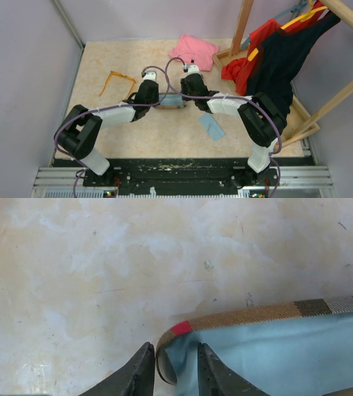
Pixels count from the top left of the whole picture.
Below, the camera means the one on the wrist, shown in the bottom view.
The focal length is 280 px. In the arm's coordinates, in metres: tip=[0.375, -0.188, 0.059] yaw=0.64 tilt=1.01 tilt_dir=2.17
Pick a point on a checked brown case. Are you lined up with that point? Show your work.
Checked brown case: at (263, 312)
Spot straight below the gripper: (176, 350)
Gap right in the picture ≈ 0.044 m
Gap up in the picture ≈ 0.019 m
Picture right, in the arm's axes = (cos(yaw), sin(yaw)) = (cos(0.64), sin(0.64)) = (0.802, 0.597)
Picture up, in the arm's axes = (-sin(yaw), cos(yaw)) = (-0.597, 0.802)
Move = gap right × picture right + gap up × picture up = 0.044 × (0.802, 0.597) + 0.019 × (-0.597, 0.802) = (0.024, 0.042) m
Target = tip + move = (0.375, -0.188) + (0.024, 0.042) = (0.399, -0.146) m
Distance to move = √(0.024² + 0.042²) = 0.048 m
Lined up (within 0.02 m)? 0.048 ≥ 0.02, so no
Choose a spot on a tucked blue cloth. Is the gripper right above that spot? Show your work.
Tucked blue cloth: at (284, 357)
Spot straight below the gripper: (176, 350)
Gap right in the picture ≈ 0.064 m
Gap up in the picture ≈ -0.004 m
Picture right, in the arm's axes = (cos(yaw), sin(yaw)) = (cos(0.64), sin(0.64)) = (0.802, 0.597)
Picture up, in the arm's axes = (-sin(yaw), cos(yaw)) = (-0.597, 0.802)
Move = gap right × picture right + gap up × picture up = 0.064 × (0.802, 0.597) + (-0.004) × (-0.597, 0.802) = (0.054, 0.035) m
Target = tip + move = (0.375, -0.188) + (0.054, 0.035) = (0.429, -0.153) m
Distance to move = √(0.054² + 0.035²) = 0.064 m
Lined up (within 0.02 m)? 0.064 ≥ 0.02, so no
